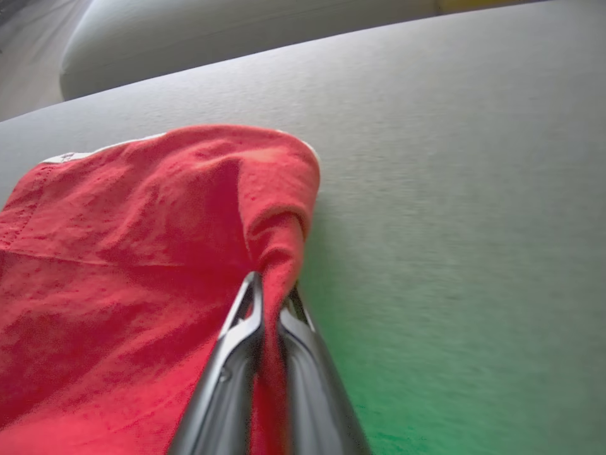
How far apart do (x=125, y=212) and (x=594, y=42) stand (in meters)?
0.29

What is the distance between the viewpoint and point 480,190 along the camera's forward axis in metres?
0.15

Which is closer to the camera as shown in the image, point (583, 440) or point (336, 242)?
point (583, 440)

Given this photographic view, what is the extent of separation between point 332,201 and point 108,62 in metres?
0.50

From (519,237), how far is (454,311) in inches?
1.70

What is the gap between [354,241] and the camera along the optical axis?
153 mm

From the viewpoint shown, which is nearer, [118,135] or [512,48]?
[512,48]

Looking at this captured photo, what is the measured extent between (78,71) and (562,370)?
2.153ft

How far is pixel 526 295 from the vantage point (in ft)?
0.42

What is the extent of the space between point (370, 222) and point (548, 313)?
3.00 inches

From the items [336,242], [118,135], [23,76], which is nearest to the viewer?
[336,242]

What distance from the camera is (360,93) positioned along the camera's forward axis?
0.697 ft

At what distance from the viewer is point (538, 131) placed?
16.8cm

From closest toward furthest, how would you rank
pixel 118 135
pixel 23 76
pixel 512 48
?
pixel 512 48 < pixel 118 135 < pixel 23 76

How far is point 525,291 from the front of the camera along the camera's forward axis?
12.8 cm

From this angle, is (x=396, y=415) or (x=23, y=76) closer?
(x=396, y=415)

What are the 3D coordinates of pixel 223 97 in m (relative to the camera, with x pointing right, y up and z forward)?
(-0.063, 0.103, 0.250)

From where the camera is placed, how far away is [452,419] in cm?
11.0

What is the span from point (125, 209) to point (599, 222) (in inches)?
8.63

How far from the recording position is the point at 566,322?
120 millimetres

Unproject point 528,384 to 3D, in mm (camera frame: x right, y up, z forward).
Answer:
(79, -55, 112)

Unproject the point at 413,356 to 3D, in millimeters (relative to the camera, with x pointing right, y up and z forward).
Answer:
(43, -50, 123)

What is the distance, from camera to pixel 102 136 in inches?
10.39
